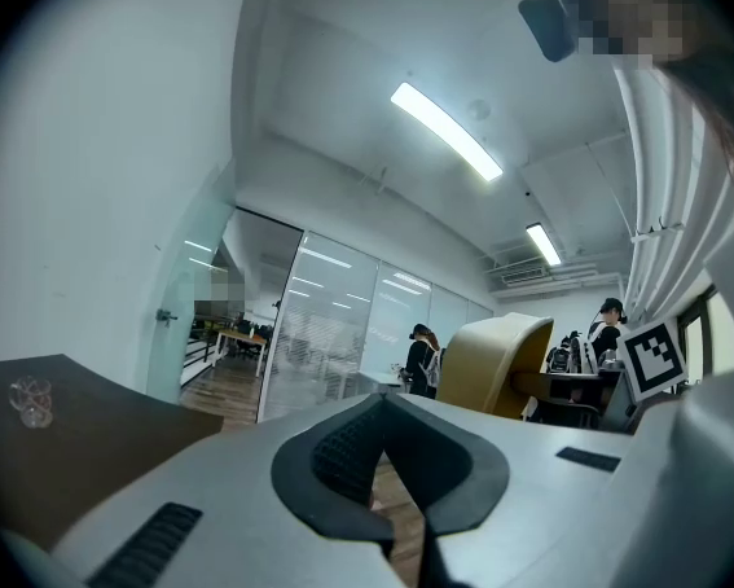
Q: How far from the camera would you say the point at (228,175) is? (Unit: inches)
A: 66.7in
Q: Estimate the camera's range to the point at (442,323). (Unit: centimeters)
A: 369.1cm
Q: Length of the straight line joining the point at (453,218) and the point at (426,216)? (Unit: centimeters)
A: 63.4cm
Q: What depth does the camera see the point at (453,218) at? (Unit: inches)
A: 135.8in
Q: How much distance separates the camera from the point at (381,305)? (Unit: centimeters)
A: 309.1cm
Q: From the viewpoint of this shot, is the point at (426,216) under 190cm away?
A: No
